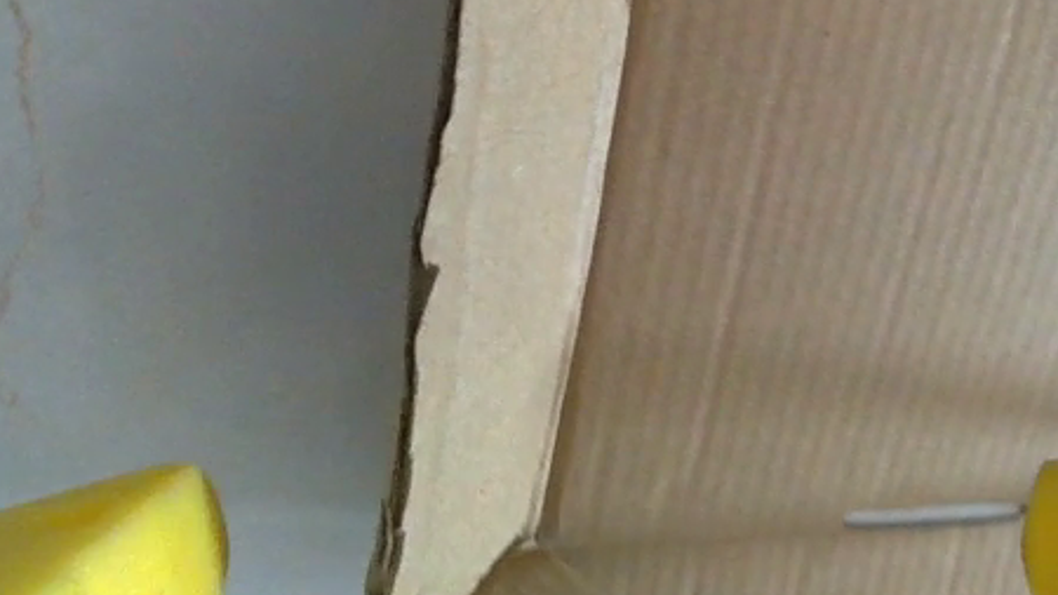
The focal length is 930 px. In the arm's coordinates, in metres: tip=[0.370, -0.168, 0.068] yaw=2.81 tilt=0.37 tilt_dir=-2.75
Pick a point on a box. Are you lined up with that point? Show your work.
Box: at (896, 156)
Going straight down, the gripper lands at: (544, 359)
Error right in the picture ~ 0.060 m
Error up in the picture ~ 0.024 m
Picture right, in the arm's axes = (cos(yaw), sin(yaw)) = (cos(2.81), sin(2.81)) = (-0.946, 0.326)
Picture up, in the arm's axes = (-sin(yaw), cos(yaw)) = (-0.326, -0.946)
Move = error right * picture right + error up * picture up = 0.060 * (-0.946, 0.326) + 0.024 * (-0.326, -0.946) = (-0.065, -0.003) m
New position = tip + move = (0.370, -0.168) + (-0.065, -0.003) = (0.305, -0.171) m
Distance to move = sqrt((-0.065)**2 + (-0.003)**2) = 0.065 m
Lined up (within 0.02 m)? 0.065 >= 0.02, so no
